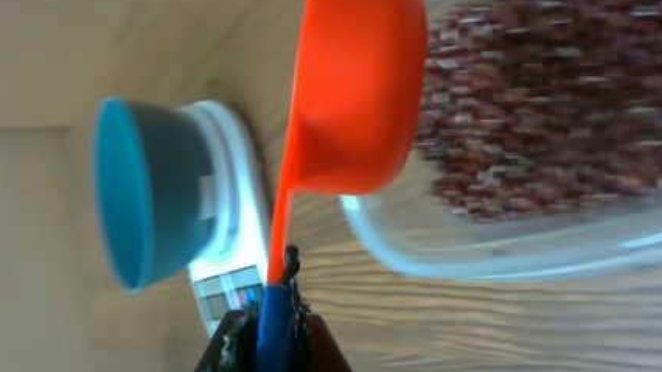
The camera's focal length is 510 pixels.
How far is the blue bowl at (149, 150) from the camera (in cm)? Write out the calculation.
Physical size ≈ 13.9 cm
Opposite edges: (151, 105), (156, 281)
Apparent size = sqrt((156 - 151)^2 + (281 - 105)^2) = 176 px
Distance = focal length * physical size / apparent size = 510 * 13.9 / 176 = 40.3 cm
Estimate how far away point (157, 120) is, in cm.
39.7
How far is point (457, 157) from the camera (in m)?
0.218
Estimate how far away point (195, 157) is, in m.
0.400
